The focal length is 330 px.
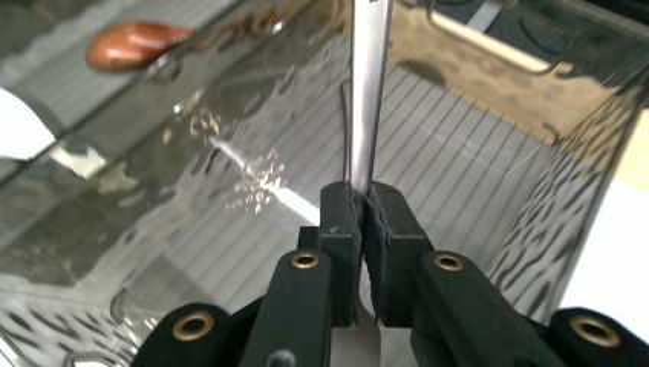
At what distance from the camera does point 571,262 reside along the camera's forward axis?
0.109 meters

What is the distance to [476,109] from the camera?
0.755 feet

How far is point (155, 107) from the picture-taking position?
0.151 metres

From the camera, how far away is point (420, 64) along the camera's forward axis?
9.62 inches

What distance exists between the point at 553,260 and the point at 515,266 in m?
0.033

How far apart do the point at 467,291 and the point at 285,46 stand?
0.586 feet

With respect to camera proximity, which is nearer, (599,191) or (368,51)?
(368,51)

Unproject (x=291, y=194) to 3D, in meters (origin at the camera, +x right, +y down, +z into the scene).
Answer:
(-0.020, 0.007, 0.200)

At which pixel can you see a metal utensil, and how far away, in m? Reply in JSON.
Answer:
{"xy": [368, 92], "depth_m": 0.084}

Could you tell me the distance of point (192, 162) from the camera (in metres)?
0.174

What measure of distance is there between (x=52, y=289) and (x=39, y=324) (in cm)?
1.6

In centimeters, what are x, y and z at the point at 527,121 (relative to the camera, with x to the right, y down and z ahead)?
(13.6, -4.1, 22.1)

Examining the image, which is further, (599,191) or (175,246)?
(175,246)

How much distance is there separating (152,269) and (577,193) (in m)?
0.209

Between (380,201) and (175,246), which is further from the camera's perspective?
(175,246)

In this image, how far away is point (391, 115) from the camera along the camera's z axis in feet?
0.745

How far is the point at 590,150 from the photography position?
0.158m

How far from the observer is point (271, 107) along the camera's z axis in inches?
8.21
